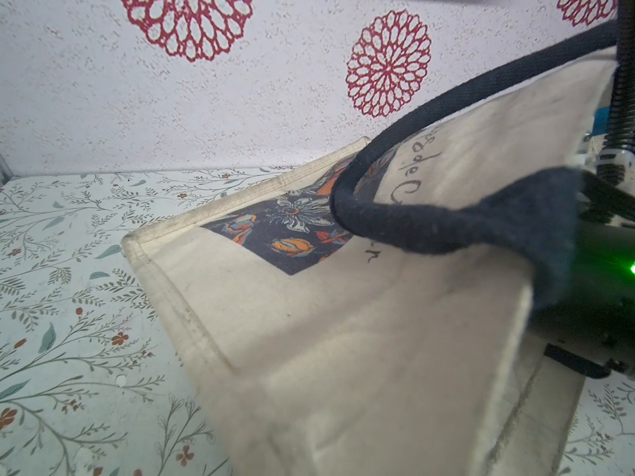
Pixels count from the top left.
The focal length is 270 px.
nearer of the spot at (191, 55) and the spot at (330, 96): The spot at (191, 55).
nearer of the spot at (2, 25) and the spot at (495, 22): The spot at (2, 25).
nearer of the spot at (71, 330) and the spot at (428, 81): The spot at (71, 330).
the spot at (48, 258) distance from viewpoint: 31.1 centimeters.
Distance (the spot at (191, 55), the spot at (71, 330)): 41.7 centimeters.
